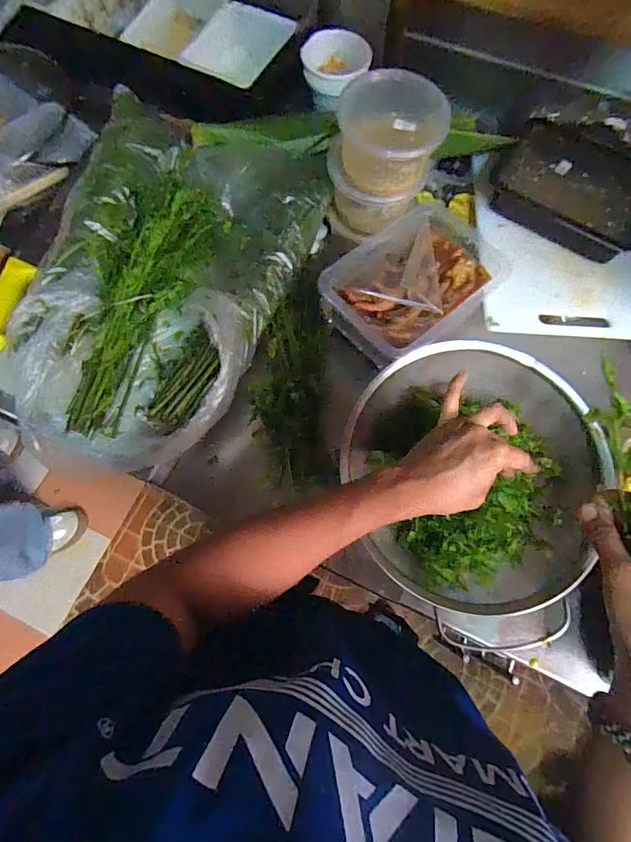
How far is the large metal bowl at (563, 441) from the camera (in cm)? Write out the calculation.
Endpoints: (339, 476), (615, 476)
True span: about 29.7 cm
Apparent span = 615 - 339 = 276 px
Focal length: about 430 px
Distance = focal length * true span / apparent span = 430 * 29.7 / 276 = 46.3 cm
